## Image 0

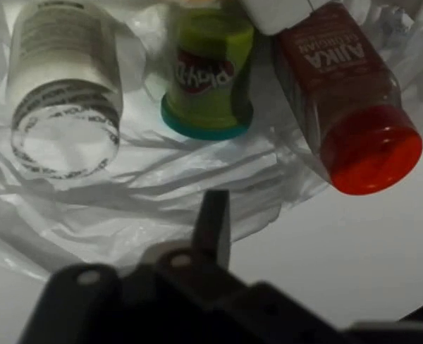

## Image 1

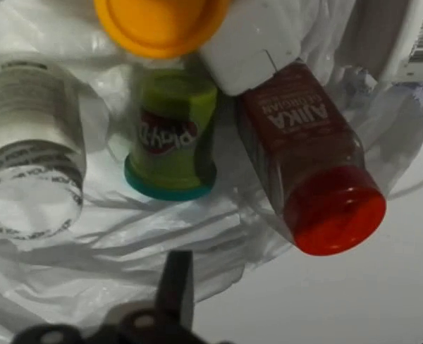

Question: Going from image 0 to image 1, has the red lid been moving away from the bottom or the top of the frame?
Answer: the top

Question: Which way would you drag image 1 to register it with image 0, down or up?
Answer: up

